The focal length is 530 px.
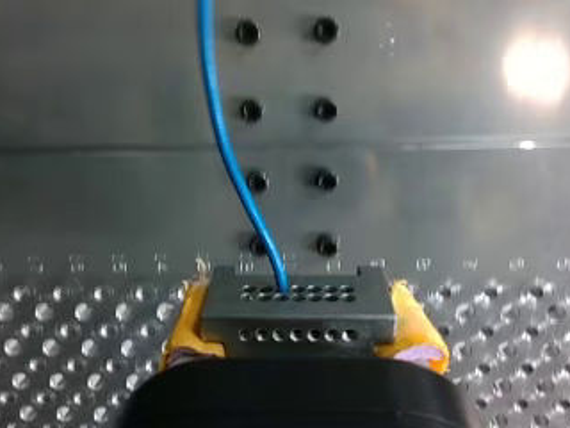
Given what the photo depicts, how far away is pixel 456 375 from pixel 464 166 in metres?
0.102

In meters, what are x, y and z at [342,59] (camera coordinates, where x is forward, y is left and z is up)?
(0.215, -0.023, 0.061)

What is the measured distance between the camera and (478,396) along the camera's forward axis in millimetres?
258

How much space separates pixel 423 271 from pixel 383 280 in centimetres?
12.4

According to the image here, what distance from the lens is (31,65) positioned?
225 millimetres

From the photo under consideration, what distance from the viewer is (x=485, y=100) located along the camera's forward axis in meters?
0.216

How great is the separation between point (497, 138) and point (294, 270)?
10.3cm

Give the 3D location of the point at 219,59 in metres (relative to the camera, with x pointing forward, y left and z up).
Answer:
(0.219, 0.026, 0.062)

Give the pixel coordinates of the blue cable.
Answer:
(225, 134)

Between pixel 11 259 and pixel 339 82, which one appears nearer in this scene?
pixel 339 82

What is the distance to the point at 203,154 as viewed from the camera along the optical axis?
0.231m

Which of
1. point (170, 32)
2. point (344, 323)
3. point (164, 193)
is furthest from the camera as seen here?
point (164, 193)

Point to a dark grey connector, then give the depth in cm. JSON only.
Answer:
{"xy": [298, 304], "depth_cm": 11.5}

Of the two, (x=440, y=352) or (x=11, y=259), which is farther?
(x=11, y=259)

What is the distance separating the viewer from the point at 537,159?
0.222 m

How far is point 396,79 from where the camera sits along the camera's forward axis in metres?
0.216

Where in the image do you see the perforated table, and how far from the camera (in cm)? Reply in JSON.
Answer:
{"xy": [43, 357], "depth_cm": 26.9}

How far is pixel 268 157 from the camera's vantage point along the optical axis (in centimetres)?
23.0

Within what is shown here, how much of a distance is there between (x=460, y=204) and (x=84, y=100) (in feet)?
0.541

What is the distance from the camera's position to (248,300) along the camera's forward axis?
11.8cm
